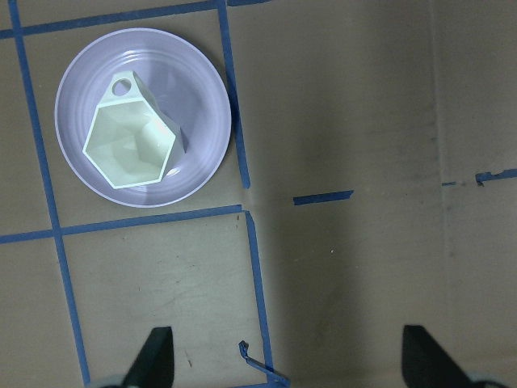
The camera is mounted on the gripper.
Please tell me how far I should go up or down in the gripper's frame to center on the plate located at [186, 84].
Answer:
Up by 157mm.
Must the jaws be moved left so they line up with the plate located at [186, 84]? Write 1 for yes and 0 for no.
Answer:
1
Find the distance between the plate located at [186, 84] and the camera.
Answer:
438mm.
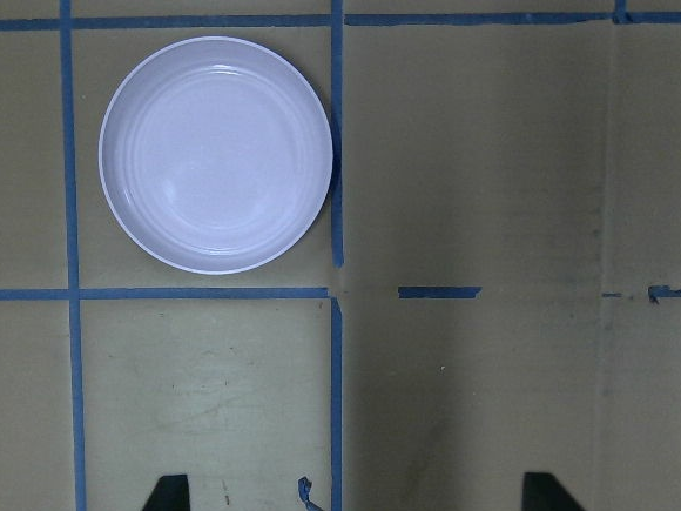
Please tell me how far I should go up or down in the gripper's frame to center on the plate located at [215, 135].
Answer:
Up by 154mm.
Must the jaws be moved left so they line up with the plate located at [215, 135]? Write 1 for yes and 0 for no.
Answer:
1
Find the distance between the plate located at [215, 135] and the camera.
Answer:
483mm.
